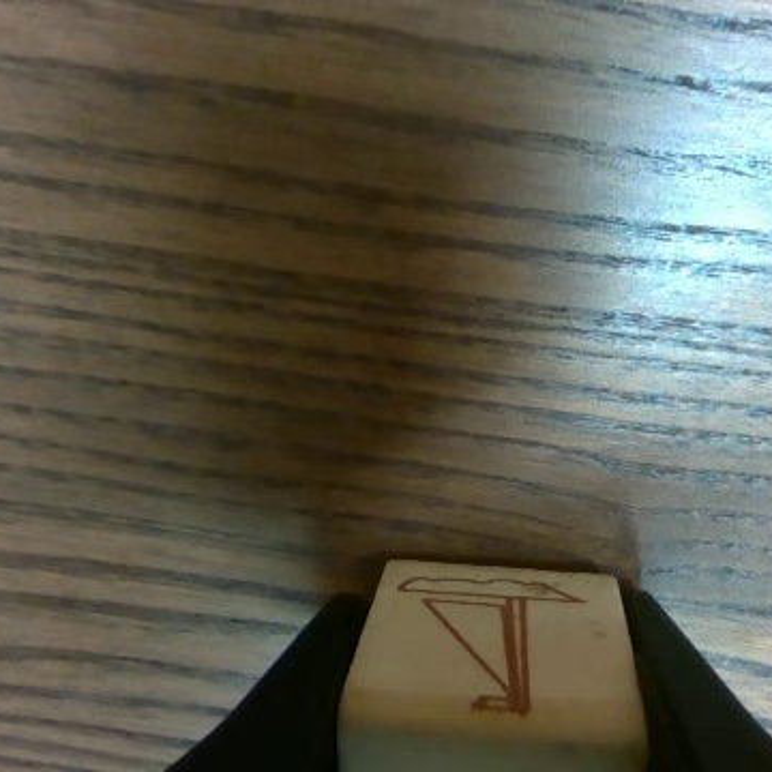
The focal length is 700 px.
whats the distance gripper tips -> the tan block
[A] 0.9 in
[B] 1.3 in
Answer: A
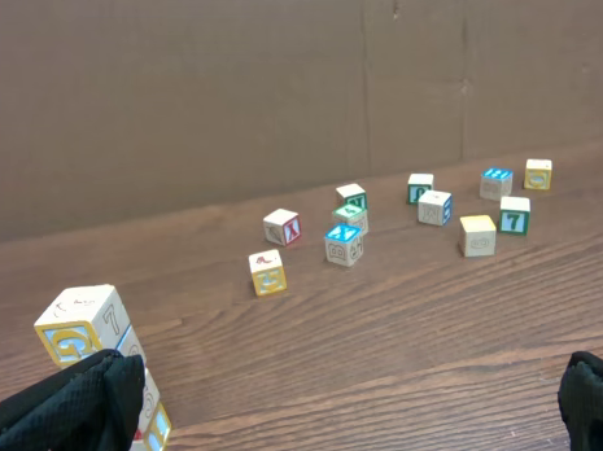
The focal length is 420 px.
whats the distance gripper tips -> the butterfly cube at <342, 237>
[A] 13.4 in
[B] 30.0 in
[C] 44.8 in
[D] 20.0 in
Answer: A
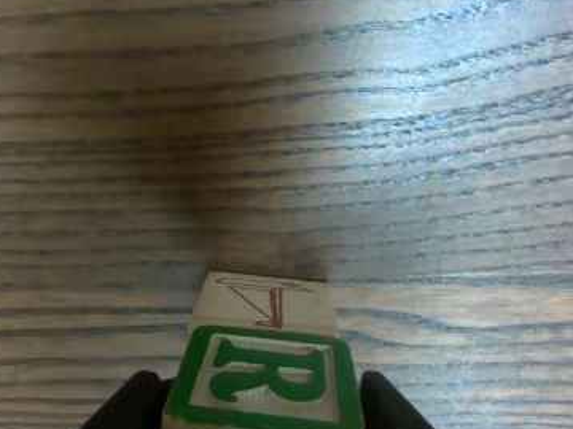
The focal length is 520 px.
whats the distance gripper tips -> the butterfly cube at <263, 421>
[A] 0.8 in
[B] 0.4 in
Answer: A
